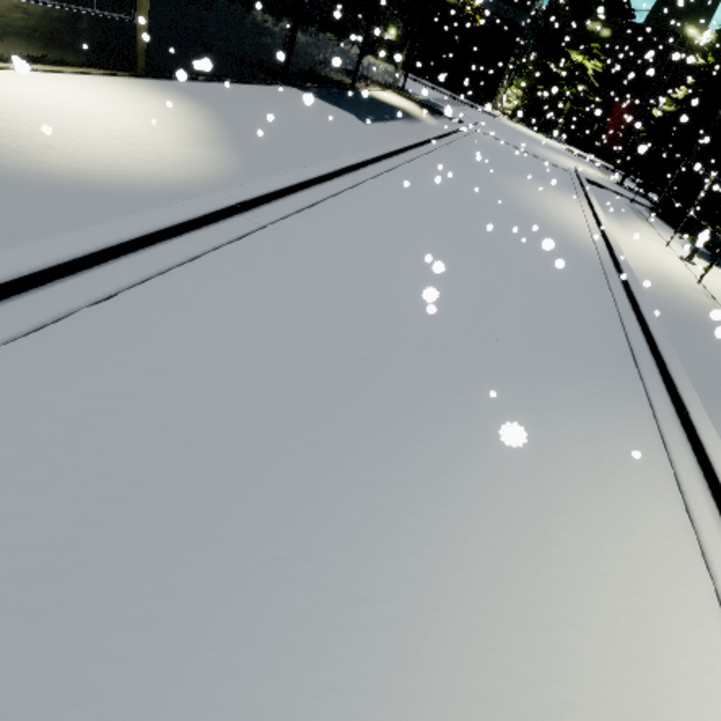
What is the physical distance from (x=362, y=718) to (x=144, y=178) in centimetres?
857

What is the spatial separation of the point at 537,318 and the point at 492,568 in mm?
6071

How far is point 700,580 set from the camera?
4.62 metres

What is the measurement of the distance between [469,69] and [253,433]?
58274mm

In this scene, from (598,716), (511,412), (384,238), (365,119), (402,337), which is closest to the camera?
(598,716)

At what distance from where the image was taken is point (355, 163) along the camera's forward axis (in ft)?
42.5

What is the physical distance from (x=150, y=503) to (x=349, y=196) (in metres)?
9.07

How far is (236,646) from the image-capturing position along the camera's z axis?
9.63 feet

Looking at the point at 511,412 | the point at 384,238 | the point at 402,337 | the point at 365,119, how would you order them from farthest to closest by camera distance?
the point at 365,119
the point at 384,238
the point at 402,337
the point at 511,412

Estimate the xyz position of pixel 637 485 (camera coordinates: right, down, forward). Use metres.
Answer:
(3.17, 1.44, 5.64)

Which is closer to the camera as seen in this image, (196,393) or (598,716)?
(598,716)

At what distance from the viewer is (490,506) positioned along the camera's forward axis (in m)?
4.57

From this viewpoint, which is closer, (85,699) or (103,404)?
(85,699)

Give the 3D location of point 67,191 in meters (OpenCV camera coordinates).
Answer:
(-3.95, -2.27, 7.62)

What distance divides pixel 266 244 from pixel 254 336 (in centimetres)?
256

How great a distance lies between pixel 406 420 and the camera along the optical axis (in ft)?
17.3

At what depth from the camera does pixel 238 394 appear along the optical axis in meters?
4.80

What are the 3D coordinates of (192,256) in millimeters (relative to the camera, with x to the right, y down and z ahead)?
(-2012, -1247, 6633)

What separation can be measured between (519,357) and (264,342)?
383 cm

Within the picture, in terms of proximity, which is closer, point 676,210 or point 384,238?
point 384,238

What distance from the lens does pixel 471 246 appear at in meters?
11.4

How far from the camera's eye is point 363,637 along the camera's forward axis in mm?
3191

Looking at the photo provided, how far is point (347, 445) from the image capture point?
4.69 meters
